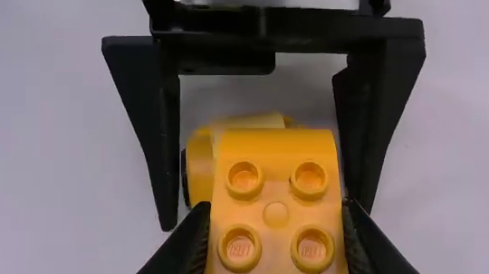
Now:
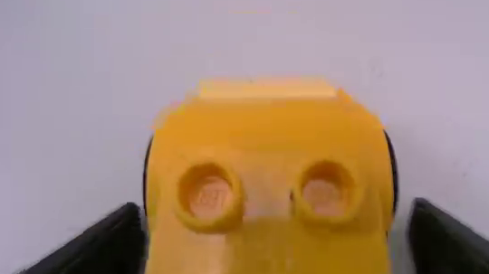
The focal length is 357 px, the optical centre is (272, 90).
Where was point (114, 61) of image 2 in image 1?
hidden
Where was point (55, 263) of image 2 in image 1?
on the gripper
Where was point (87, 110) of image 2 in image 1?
[120, 138]
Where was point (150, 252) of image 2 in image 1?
on the gripper
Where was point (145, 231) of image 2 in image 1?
on the gripper
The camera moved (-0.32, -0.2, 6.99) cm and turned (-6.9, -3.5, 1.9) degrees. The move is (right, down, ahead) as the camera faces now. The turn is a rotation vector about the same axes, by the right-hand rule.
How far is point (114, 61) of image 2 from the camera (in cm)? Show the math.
Same point in image 1: hidden, so can't triangulate
Estimated depth ≈ 13.5 cm
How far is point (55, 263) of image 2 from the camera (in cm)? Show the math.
Same point in image 1: it moves with the camera, so can't triangulate
Estimated depth ≈ 6.1 cm
